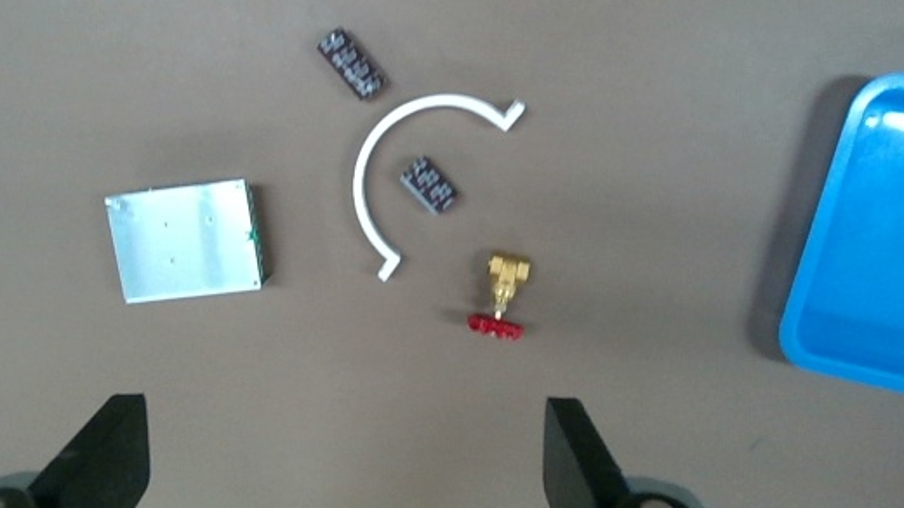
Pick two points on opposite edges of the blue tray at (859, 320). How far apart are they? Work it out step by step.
Real span ≈ 25.0 cm
Opposite edges: (858, 93), (858, 380)
Span in the image = 380 − 93 = 287 px
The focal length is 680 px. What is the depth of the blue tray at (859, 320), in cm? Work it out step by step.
Distance from the camera = focal length × real span / span in the image = 680 × 25.0 / 287 = 59.2 cm
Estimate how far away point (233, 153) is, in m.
0.626
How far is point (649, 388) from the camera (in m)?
0.629
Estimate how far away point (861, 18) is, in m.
0.573
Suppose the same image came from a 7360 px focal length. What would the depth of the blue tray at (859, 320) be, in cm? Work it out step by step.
Distance from the camera = focal length × real span / span in the image = 7360 × 25.0 / 287 = 641.1 cm
